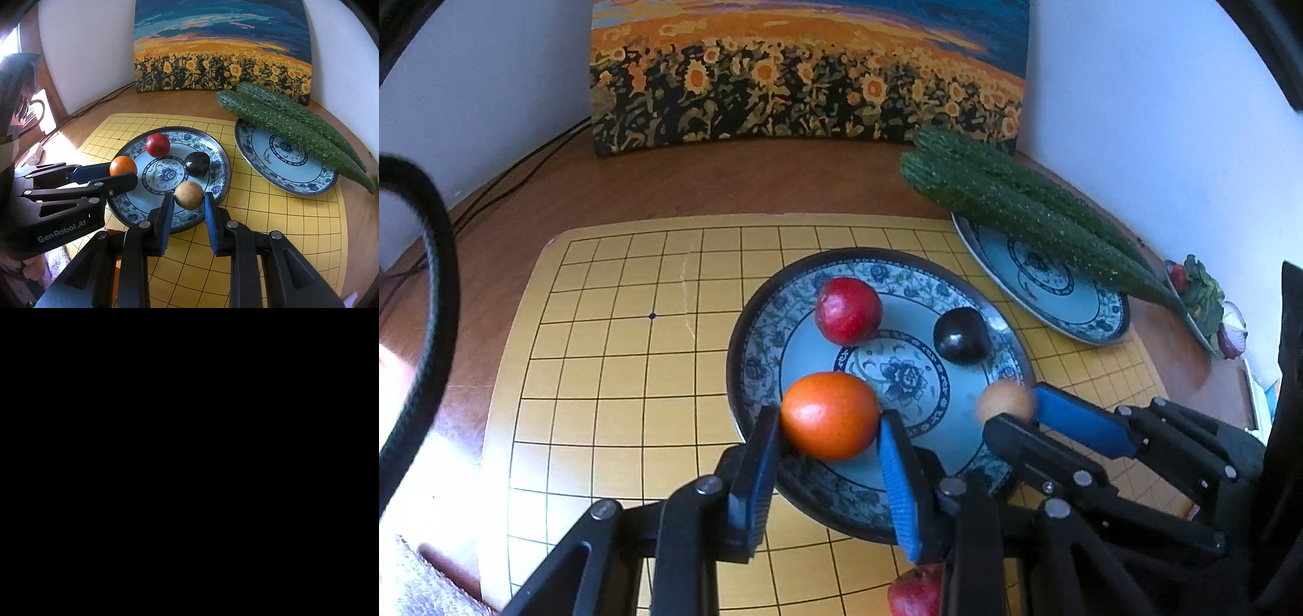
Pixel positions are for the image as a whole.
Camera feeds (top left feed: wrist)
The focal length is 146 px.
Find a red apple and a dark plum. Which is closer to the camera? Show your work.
Red apple: at (158, 145), depth ≈ 16.9 cm
Dark plum: at (197, 163), depth ≈ 14.8 cm
Compare the depths: 14.8 < 16.9
Closer to the camera: dark plum
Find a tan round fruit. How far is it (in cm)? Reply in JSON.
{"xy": [189, 195], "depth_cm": 11.1}
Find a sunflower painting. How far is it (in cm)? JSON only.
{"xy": [220, 47], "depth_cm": 27.0}
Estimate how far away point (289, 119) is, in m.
0.15
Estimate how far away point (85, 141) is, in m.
0.25
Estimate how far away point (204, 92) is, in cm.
33.1
